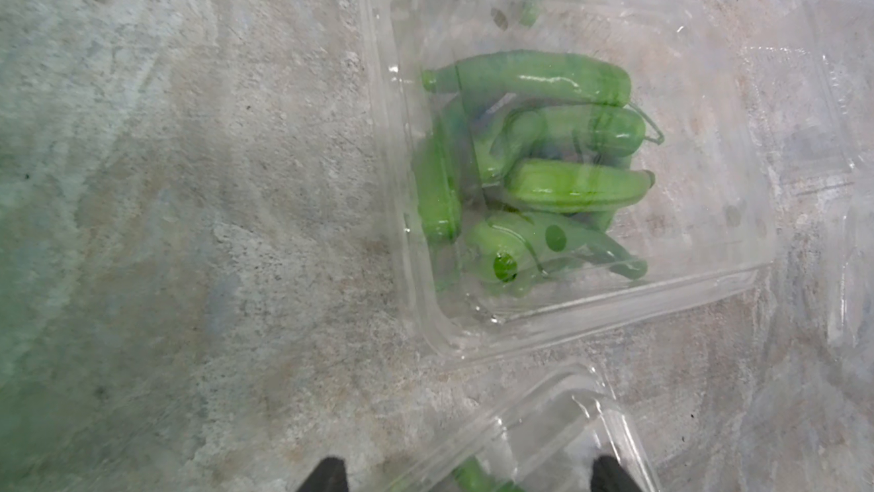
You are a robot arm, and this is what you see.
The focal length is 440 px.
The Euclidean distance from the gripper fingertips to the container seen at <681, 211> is 23.0 centimeters.
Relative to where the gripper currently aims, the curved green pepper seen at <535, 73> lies 2.8 centimeters to the right and 5.4 centimeters up.
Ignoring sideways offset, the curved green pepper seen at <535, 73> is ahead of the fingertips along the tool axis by 13.6 centimeters.
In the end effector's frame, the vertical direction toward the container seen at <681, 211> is down.
